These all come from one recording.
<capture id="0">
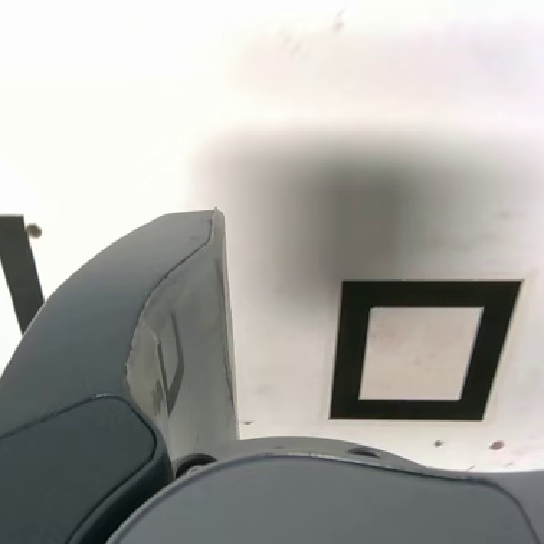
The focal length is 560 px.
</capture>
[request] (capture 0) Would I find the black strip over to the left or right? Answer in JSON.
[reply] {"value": "right"}
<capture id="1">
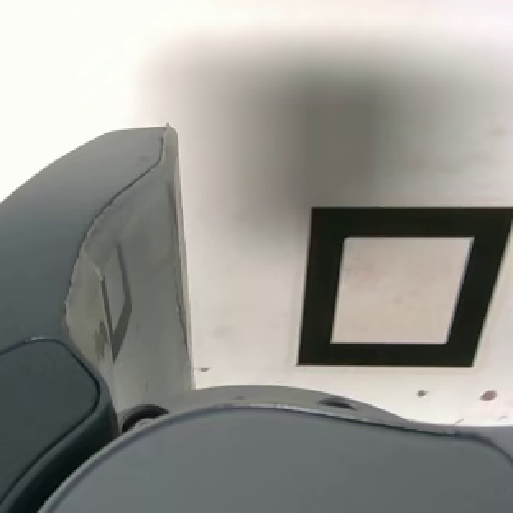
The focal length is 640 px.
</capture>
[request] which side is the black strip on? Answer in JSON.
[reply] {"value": "right"}
